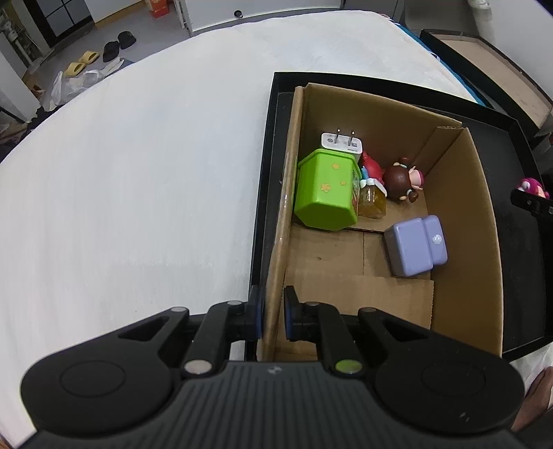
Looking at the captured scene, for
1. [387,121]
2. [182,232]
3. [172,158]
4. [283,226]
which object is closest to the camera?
[283,226]

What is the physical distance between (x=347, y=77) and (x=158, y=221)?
279 millimetres

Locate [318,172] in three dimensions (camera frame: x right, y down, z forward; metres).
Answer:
(0.033, -0.044, 0.186)

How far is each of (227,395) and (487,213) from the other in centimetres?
19.3

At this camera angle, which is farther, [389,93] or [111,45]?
[111,45]

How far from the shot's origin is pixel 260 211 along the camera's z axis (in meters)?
0.22

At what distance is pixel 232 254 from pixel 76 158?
0.28 m

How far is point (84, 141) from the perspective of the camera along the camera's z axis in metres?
0.29

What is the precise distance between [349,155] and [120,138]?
289 mm

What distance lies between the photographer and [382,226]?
21.8 centimetres

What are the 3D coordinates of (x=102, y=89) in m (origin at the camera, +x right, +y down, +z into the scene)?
(-0.304, -0.251, 0.330)

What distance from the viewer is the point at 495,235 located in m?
0.13

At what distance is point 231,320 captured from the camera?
0.10 m

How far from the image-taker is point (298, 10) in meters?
1.06

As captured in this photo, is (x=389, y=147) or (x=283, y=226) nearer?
(x=283, y=226)

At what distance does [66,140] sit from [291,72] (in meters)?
0.36

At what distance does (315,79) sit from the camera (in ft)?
0.93

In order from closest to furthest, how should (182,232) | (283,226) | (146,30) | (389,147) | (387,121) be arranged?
(283,226)
(387,121)
(389,147)
(182,232)
(146,30)

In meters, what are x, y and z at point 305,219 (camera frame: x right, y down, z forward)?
(0.025, -0.009, 0.206)

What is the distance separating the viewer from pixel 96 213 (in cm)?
24.9

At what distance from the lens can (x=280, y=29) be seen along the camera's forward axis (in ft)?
1.18

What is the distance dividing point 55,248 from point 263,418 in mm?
335

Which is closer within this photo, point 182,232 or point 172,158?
point 182,232
